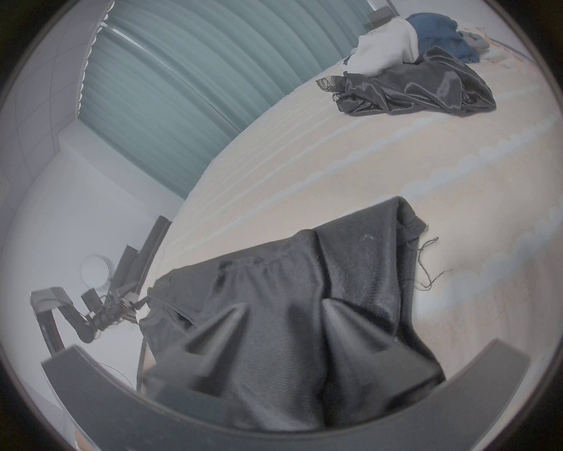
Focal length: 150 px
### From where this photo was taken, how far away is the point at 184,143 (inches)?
60.0in

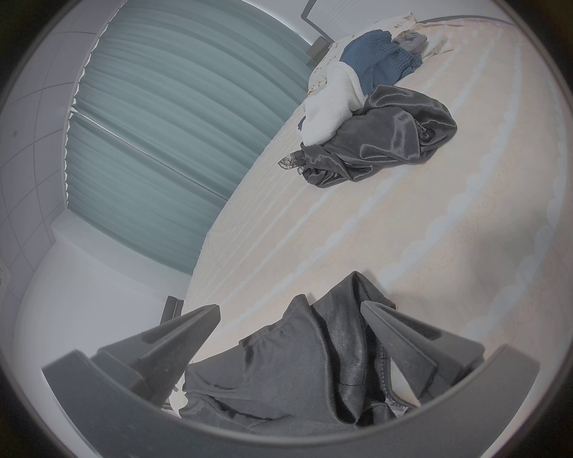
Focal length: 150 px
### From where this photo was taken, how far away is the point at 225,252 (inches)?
22.9in

